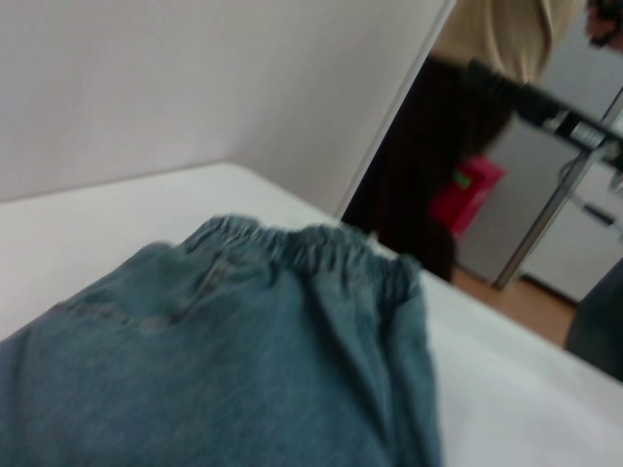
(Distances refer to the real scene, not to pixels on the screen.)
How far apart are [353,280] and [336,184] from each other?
0.906m

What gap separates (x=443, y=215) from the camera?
285.8 centimetres

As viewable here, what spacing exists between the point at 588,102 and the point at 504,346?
2.399 metres

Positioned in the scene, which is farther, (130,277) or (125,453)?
(130,277)

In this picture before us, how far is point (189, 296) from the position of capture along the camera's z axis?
0.339 m

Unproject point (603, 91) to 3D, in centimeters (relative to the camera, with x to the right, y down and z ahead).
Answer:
(129.1, -62.9, 260.5)

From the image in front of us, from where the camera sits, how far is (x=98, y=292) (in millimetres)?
339

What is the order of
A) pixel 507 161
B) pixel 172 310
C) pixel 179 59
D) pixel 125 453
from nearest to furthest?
pixel 125 453 < pixel 172 310 < pixel 179 59 < pixel 507 161

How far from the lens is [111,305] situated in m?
0.325

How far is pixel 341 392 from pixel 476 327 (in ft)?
1.185

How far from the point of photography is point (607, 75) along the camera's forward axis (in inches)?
101.32

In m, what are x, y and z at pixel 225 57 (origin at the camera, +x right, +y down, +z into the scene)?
(-0.078, -0.174, 0.582)

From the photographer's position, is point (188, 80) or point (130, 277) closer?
point (130, 277)

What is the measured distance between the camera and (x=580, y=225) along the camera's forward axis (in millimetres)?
3081

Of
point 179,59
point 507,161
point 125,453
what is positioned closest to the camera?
point 125,453

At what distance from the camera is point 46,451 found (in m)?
0.235

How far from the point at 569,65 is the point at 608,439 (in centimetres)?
243.3

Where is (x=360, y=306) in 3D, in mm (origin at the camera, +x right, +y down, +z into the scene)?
(31, 40, 331)

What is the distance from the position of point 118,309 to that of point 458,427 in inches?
10.23

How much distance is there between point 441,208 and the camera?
2.860 meters

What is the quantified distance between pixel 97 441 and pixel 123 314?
0.091m

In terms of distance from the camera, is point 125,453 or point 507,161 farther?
point 507,161

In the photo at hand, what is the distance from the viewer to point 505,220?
3.076 meters
